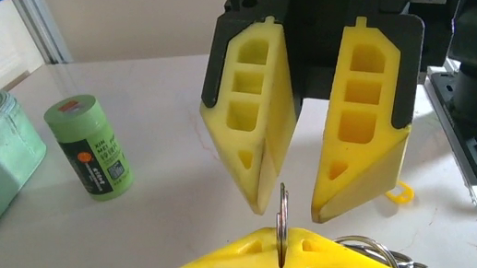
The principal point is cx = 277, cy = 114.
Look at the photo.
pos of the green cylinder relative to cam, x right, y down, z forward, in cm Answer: (-18.7, 0.5, 33.7)
